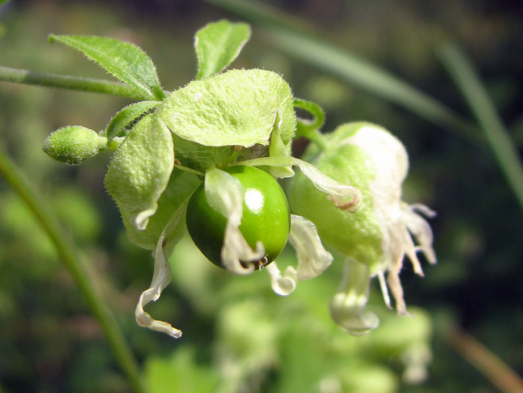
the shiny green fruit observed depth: 2.7 in.
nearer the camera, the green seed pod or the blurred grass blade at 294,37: The green seed pod.
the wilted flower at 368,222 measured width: 0.5 in.
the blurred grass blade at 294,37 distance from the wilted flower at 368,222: 2.3 in.
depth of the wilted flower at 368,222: 3.0 in.
